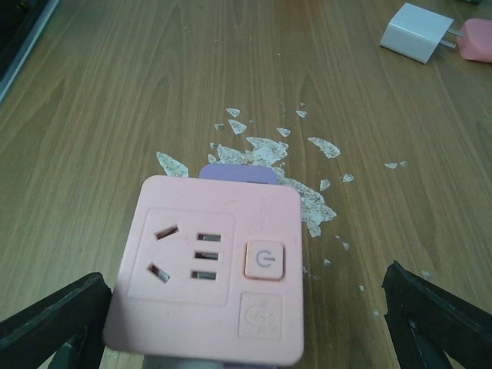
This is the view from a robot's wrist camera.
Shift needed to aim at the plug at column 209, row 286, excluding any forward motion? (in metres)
0.012 m left and 0.002 m up in the gripper's frame.
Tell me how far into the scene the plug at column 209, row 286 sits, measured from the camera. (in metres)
About 0.093 m.
